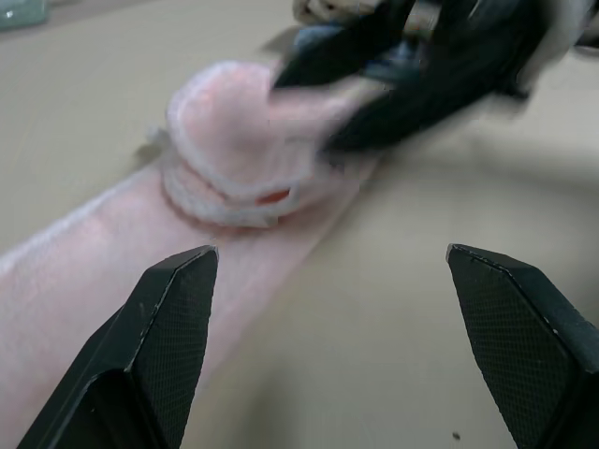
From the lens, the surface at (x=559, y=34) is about 5.4 inches away.
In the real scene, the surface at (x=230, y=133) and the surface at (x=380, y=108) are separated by 5.0 inches, point to point.
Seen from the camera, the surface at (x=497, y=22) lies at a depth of 5.4 inches.
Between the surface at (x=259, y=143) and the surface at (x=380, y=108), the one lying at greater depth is the surface at (x=259, y=143).
